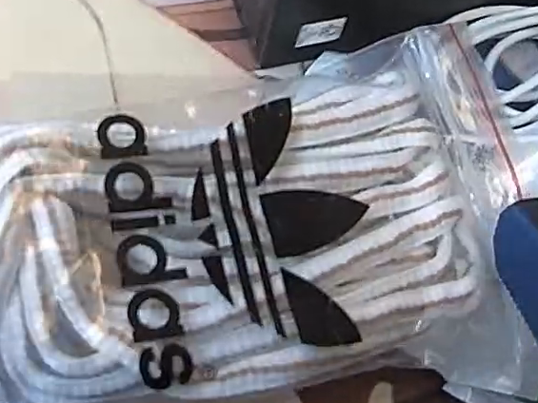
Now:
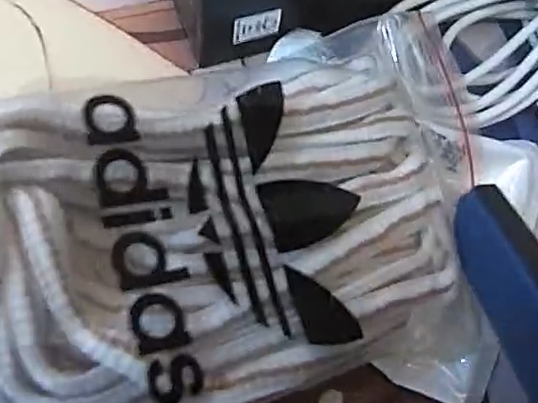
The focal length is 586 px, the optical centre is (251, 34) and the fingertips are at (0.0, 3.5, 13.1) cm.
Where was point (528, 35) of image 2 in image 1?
out of view
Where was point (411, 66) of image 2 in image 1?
[447, 80]
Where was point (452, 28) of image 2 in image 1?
[497, 47]
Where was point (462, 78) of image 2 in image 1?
[502, 95]
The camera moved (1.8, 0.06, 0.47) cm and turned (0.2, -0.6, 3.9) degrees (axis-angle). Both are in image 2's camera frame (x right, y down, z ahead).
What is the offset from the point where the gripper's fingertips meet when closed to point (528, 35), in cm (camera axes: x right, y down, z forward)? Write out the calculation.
Same point in image 1: out of view, so can't triangulate
Estimated depth ≈ 14.5 cm
Right of the camera ≈ 7.4 cm
Down from the camera ≈ 0.0 cm
From the fingertips = (right, down, depth) − fingertips = (7.4, 0.0, 14.5) − (0.0, 3.5, 13.1) = (7.4, -3.5, 1.4) cm
Between the fingers? no
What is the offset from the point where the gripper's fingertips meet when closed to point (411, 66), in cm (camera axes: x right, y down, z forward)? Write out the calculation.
Same point in image 1: (447, 80)
Lens distortion: too large to triangulate
Estimated depth ≈ 12.5 cm
Right of the camera = (x − centre x) × depth ÷ focal length = (411 − 251) × 12.5 ÷ 586 = 3.4 cm
Down from the camera = (y − centre y) × depth ÷ focal length = (66 − 34) × 12.5 ÷ 586 = 0.7 cm
From the fingertips = (right, down, depth) − fingertips = (3.4, 0.7, 12.5) − (0.0, 3.5, 13.1) = (3.4, -2.8, -0.6) cm
Between the fingers? no
